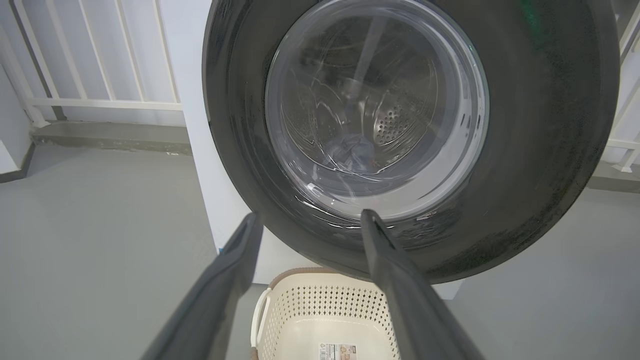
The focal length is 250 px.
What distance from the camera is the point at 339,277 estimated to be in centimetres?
49.7

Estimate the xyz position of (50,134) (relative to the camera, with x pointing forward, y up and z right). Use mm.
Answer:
(1151, 212, -1354)

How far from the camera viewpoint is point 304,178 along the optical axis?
41.9 centimetres

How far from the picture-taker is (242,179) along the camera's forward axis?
400mm

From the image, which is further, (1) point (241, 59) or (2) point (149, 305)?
(2) point (149, 305)

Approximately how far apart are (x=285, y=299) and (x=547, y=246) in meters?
0.842

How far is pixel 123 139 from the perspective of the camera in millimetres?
1108

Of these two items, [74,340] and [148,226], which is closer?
[74,340]

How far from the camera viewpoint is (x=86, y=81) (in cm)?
107.0

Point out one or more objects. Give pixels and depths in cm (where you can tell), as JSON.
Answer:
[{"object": "door", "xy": [540, 150]}, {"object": "basket", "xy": [320, 300], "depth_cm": 52.1}]

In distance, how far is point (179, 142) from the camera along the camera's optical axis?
109.6 cm

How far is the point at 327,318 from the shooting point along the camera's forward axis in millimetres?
527

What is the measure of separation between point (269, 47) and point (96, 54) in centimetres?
115.0

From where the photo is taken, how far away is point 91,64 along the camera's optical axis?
1.025m

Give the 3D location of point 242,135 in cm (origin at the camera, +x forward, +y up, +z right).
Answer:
(37.2, 6.1, -11.7)

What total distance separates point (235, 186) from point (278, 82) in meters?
0.184

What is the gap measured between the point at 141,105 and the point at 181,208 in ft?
2.021

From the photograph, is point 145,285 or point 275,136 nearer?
point 275,136
